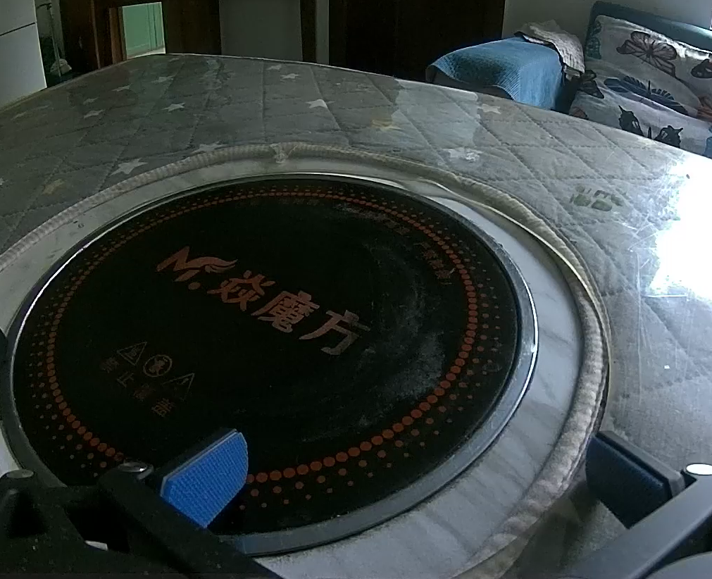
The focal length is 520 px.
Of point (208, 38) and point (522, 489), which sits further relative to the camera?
point (208, 38)

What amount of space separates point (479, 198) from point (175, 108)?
0.32 meters

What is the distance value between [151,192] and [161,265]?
0.09 m

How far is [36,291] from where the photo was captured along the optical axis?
23.0 cm

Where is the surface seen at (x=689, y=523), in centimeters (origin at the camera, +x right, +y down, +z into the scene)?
(5.1, 3.6, 6.2)

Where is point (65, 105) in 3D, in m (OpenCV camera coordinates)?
(-0.347, -0.216, 0.518)

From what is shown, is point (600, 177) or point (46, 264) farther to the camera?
point (600, 177)

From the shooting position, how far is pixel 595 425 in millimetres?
156

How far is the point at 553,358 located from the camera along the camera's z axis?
184 millimetres

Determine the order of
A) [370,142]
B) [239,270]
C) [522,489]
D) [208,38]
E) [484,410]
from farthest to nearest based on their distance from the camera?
1. [208,38]
2. [370,142]
3. [239,270]
4. [484,410]
5. [522,489]

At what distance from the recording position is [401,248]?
246 mm

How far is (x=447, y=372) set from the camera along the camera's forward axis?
0.18 meters

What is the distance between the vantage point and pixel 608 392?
0.547ft

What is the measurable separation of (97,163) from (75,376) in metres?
0.23

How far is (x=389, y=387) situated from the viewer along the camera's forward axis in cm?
17.5

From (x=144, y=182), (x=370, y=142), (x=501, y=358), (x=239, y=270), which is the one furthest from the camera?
(x=370, y=142)

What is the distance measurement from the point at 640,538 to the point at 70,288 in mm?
252

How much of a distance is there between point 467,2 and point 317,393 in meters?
2.28

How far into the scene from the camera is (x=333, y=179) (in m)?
0.30

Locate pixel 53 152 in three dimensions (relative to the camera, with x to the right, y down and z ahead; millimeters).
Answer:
(-266, -120, 388)

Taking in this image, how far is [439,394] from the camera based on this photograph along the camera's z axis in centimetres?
17.2

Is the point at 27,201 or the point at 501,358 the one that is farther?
the point at 27,201

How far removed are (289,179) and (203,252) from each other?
0.08 m
